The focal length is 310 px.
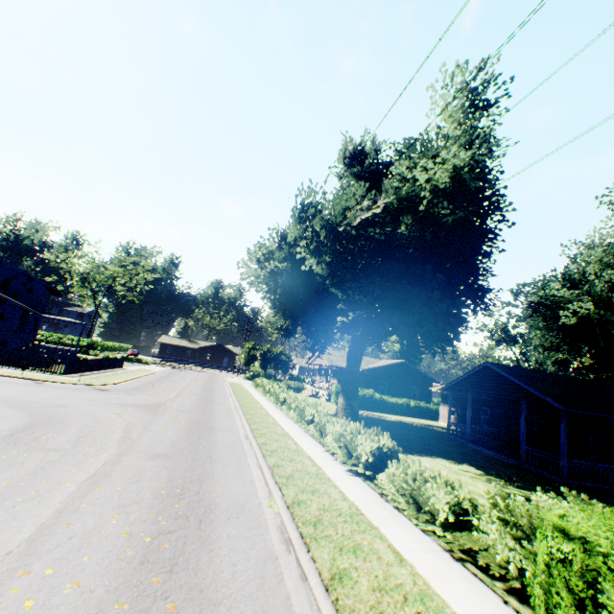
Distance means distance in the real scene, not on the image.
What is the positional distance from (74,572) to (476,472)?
50.5 ft

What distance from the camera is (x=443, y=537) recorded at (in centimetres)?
664

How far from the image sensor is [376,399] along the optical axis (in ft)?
119

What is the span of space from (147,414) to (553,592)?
1513 centimetres

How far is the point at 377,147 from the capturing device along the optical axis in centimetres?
2414

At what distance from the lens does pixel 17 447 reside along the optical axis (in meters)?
8.28

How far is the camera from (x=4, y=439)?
28.5 ft

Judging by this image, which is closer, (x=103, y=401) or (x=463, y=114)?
(x=103, y=401)

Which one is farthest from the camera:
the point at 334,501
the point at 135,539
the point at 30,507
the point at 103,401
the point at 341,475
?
the point at 103,401

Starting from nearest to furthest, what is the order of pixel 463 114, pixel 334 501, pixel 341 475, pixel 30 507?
pixel 30 507 < pixel 334 501 < pixel 341 475 < pixel 463 114

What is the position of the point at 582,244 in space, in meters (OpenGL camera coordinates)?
(31.19, 7.11, -34.72)

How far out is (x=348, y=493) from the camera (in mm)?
8719

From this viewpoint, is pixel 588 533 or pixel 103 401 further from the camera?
pixel 103 401

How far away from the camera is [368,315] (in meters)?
19.9

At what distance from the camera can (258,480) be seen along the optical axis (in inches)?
350

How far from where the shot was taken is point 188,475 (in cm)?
837

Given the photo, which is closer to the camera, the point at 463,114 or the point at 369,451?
the point at 369,451

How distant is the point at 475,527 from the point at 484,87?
2037 cm

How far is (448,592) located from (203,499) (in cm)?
518

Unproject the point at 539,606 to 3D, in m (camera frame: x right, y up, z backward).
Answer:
(3.75, -4.83, -4.95)

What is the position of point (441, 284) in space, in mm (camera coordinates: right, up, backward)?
(9351, 1564, -21297)

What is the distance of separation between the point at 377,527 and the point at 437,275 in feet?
40.4

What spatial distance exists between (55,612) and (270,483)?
546 centimetres
